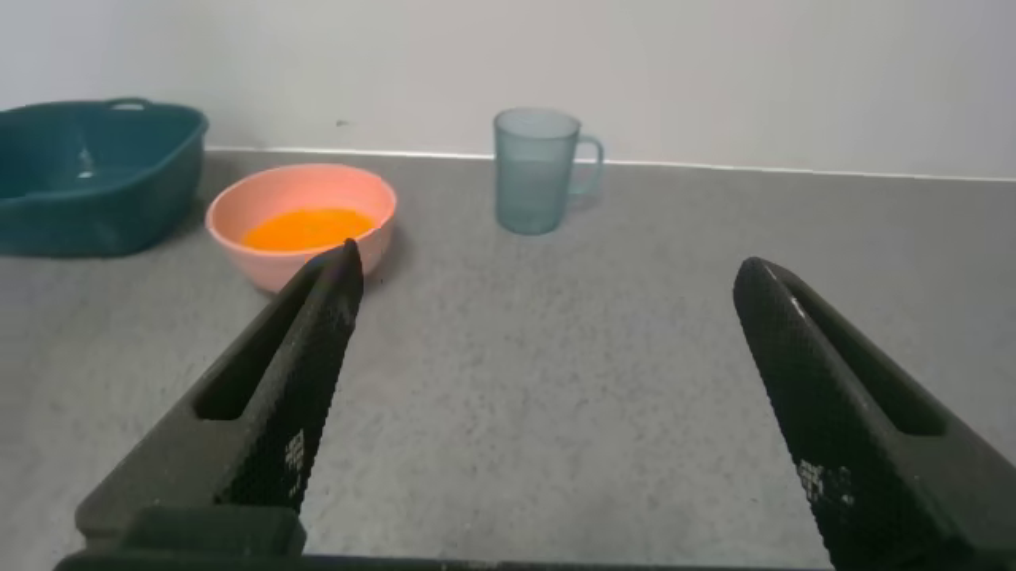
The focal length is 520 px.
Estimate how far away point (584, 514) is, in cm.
30.3
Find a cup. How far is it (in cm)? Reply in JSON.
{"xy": [524, 176], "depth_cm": 50.2}
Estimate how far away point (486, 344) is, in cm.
41.0
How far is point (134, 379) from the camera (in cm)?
36.4
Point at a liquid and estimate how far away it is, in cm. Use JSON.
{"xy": [305, 229], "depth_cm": 47.3}
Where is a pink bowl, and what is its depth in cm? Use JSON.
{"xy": [297, 187], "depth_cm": 48.2}
